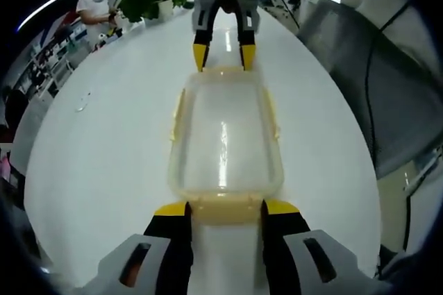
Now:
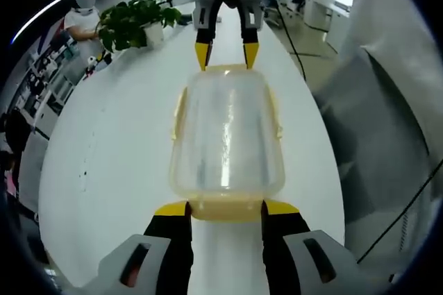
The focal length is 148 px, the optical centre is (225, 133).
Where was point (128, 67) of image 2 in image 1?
[141, 33]
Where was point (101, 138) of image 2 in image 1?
[113, 68]
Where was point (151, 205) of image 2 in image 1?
[153, 86]
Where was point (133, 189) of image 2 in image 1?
[137, 82]
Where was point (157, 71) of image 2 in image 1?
[168, 29]
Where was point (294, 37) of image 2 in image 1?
hidden
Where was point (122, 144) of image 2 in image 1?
[134, 63]
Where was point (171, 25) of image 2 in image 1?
[179, 6]
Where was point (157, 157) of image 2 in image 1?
[166, 60]
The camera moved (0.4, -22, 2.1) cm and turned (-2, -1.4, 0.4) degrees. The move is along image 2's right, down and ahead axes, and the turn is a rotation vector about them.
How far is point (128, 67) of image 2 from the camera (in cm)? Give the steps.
Match in image 1: (141, 33)
Lens distortion: too large to triangulate
Estimated depth ≈ 46.3 cm
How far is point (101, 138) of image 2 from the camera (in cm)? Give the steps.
Match in image 1: (113, 68)
Lens distortion: too large to triangulate
Estimated depth ≈ 29.9 cm
